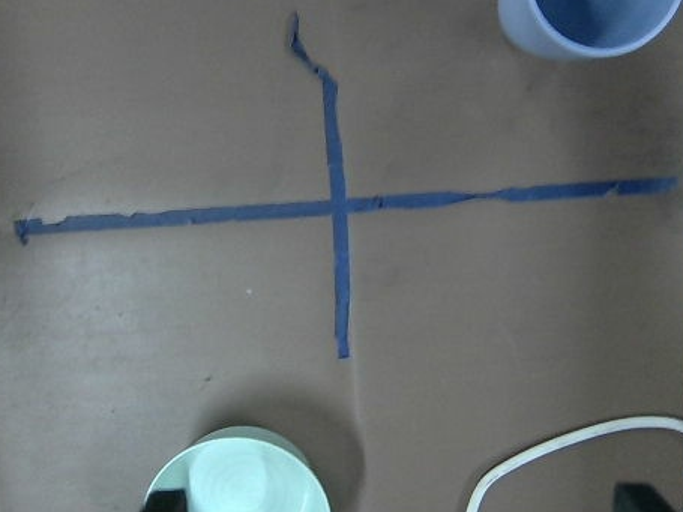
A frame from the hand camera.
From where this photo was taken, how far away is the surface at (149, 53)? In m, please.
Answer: Roughly 0.43 meters from the viewpoint.
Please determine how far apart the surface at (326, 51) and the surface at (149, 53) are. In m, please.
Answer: Somewhere around 0.11 meters.
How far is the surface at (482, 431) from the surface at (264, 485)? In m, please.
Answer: 0.15 meters
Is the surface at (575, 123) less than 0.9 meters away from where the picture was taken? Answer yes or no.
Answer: yes
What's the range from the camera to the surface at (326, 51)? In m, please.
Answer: 0.43 meters from the camera.
